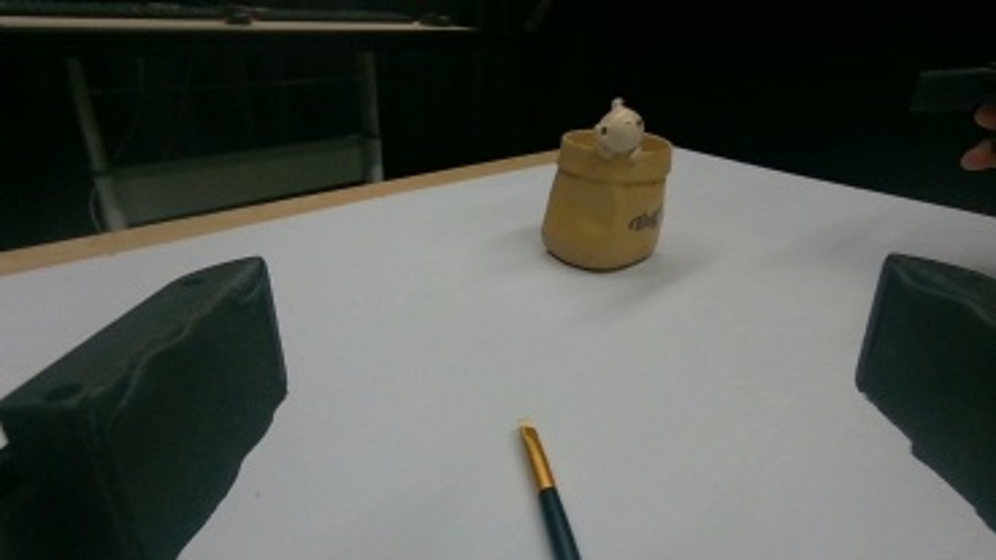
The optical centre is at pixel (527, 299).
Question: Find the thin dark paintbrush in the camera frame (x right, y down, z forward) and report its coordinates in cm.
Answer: (1.1, 7.4, 19.0)

